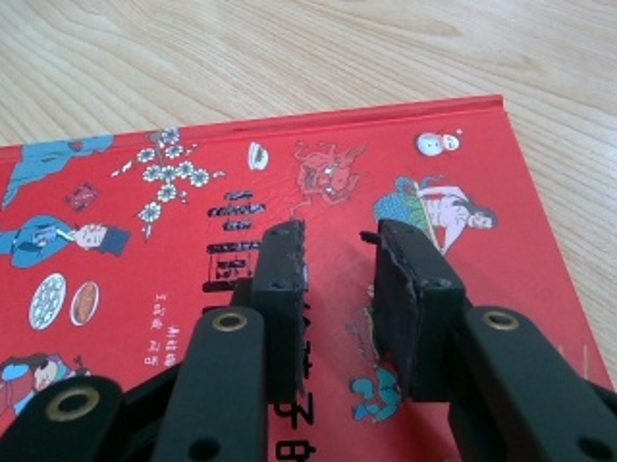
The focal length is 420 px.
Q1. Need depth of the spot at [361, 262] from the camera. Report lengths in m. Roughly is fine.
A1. 0.12 metres

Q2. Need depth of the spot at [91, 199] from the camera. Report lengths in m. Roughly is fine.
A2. 0.14 metres

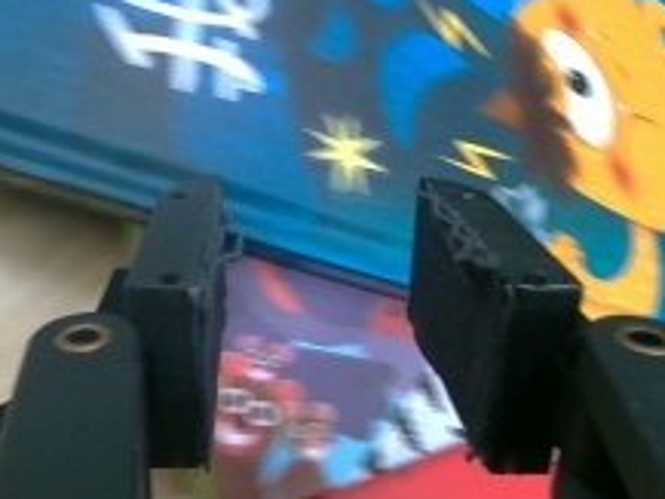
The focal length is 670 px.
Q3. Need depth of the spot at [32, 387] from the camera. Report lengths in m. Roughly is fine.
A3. 0.06 metres

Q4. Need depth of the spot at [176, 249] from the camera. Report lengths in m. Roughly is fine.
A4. 0.08 metres

